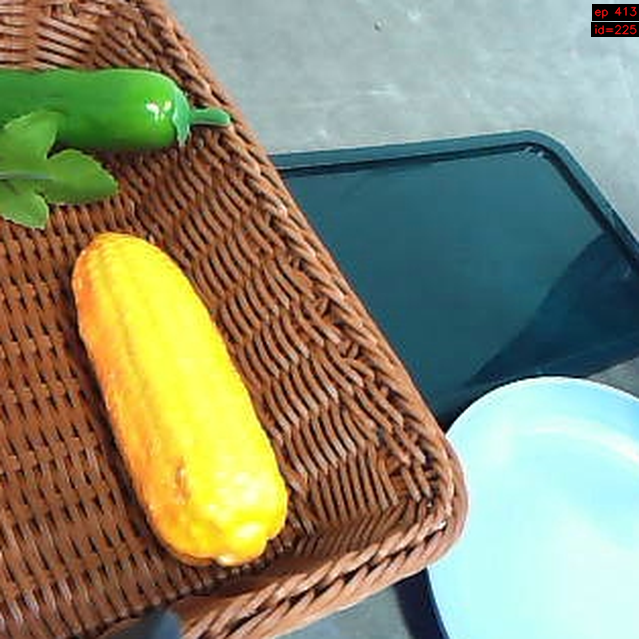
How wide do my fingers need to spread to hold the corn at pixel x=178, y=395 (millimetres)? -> ~45 mm
